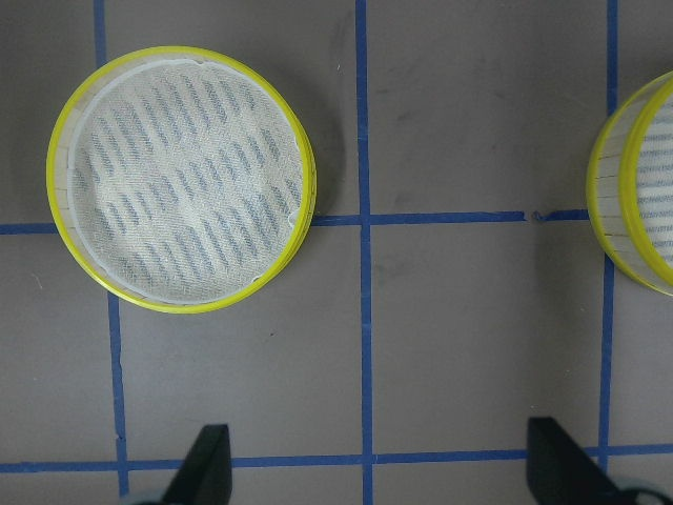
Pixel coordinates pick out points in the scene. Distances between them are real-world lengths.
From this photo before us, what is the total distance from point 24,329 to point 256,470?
0.870 ft

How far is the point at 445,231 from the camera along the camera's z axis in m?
0.470

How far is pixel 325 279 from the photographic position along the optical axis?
471 mm

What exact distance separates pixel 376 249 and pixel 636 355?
0.282 meters

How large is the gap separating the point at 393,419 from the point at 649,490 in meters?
0.275

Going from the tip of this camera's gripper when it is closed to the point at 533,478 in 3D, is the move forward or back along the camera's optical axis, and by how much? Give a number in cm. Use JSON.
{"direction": "back", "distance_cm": 1.8}

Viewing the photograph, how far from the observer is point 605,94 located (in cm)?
46.3

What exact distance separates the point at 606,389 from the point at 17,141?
0.618 m

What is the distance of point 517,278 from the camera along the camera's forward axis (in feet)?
1.561

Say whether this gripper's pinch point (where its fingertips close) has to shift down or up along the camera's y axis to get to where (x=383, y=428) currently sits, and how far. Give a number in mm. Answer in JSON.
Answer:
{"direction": "down", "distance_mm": 120}

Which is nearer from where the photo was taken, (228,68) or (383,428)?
(228,68)

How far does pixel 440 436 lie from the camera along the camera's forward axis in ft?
1.601

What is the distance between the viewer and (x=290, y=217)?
1.427 feet

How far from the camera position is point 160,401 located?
479 millimetres

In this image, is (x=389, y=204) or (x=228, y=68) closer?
(x=228, y=68)

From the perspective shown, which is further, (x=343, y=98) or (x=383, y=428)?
(x=383, y=428)

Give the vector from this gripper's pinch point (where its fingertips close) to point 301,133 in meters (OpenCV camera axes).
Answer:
(-0.045, -0.156, 0.240)

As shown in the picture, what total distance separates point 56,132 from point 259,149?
16.2 centimetres

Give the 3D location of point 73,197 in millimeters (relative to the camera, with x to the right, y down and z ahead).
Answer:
(-228, -44, 410)

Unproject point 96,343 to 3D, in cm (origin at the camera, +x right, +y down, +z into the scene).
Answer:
(-24.0, 9.2, 47.2)

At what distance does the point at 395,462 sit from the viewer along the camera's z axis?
0.489 meters

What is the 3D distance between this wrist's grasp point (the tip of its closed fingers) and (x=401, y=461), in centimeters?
36.7

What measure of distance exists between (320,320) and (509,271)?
0.626 feet

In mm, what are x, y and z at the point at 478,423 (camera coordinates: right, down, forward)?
(137, 175, 487)

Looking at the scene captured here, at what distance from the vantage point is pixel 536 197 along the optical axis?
470mm
